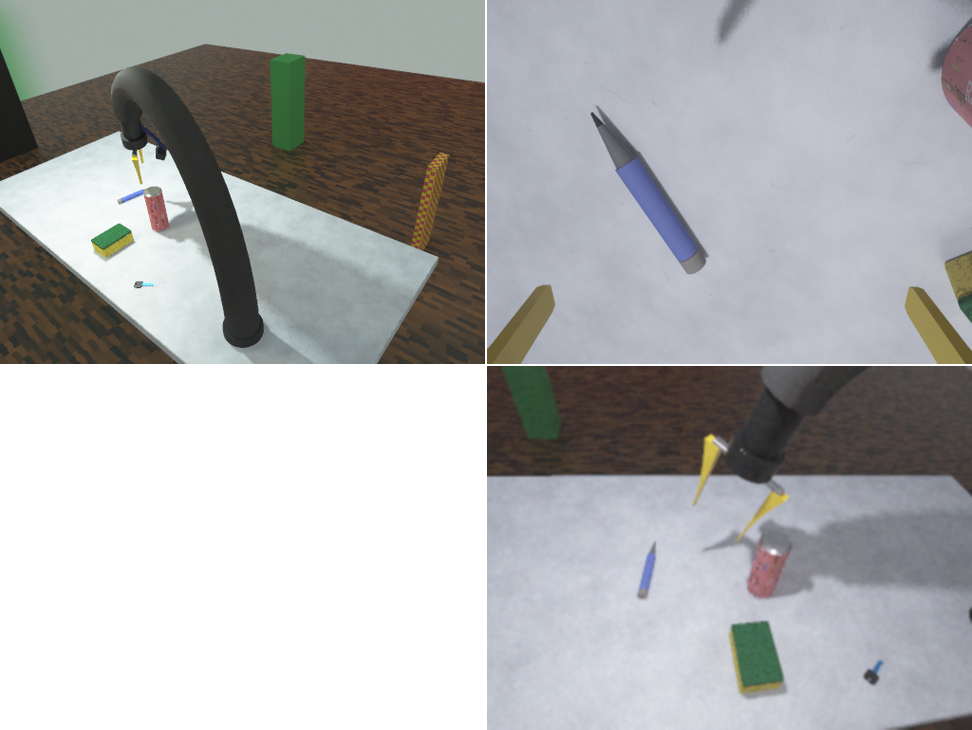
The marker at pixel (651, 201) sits twenty-five centimetres from the camera.
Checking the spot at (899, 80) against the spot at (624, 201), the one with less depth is the spot at (899, 80).
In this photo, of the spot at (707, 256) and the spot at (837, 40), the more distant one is the spot at (707, 256).
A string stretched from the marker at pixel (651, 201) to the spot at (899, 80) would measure seventeen centimetres.
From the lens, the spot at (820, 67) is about nineteen centimetres away.
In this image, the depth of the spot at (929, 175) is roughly twenty centimetres.
